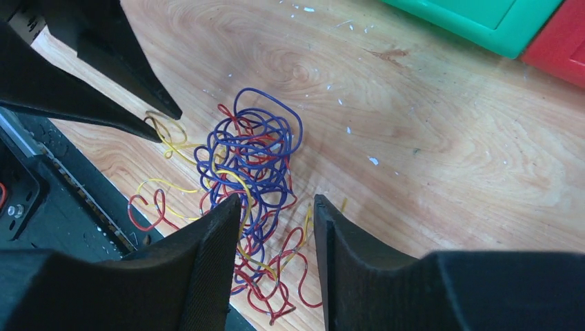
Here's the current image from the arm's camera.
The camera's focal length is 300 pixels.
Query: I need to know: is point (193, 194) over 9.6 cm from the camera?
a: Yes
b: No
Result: a
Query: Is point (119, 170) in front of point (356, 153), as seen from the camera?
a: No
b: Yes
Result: a
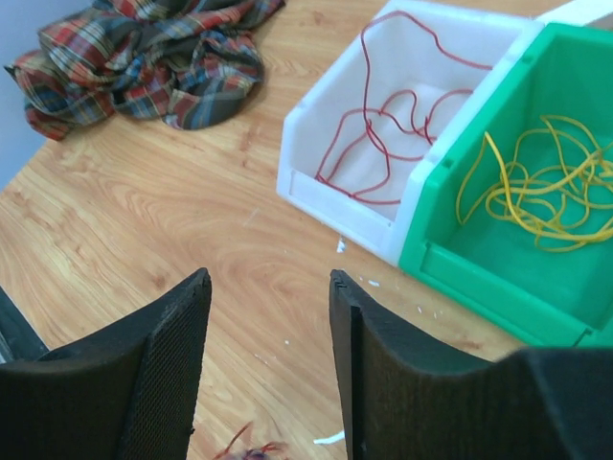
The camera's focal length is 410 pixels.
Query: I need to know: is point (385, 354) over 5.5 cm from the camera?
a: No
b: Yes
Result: b
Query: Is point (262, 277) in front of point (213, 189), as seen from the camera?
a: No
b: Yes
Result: b
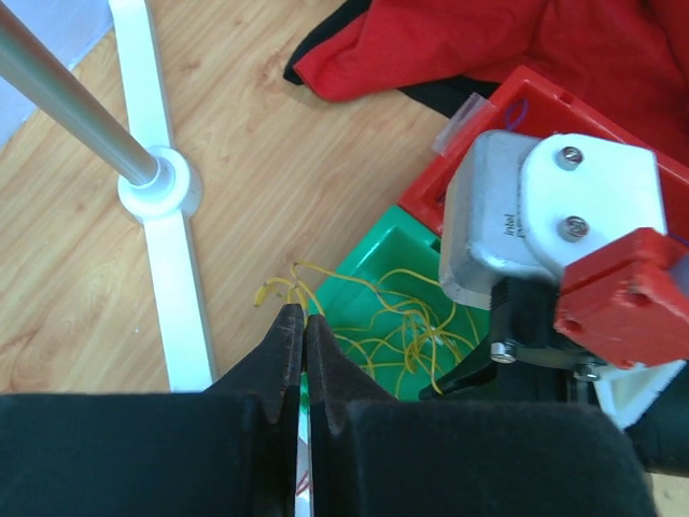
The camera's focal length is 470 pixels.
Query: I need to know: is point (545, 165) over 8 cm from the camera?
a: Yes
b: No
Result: a
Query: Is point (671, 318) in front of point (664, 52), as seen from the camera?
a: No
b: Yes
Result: b
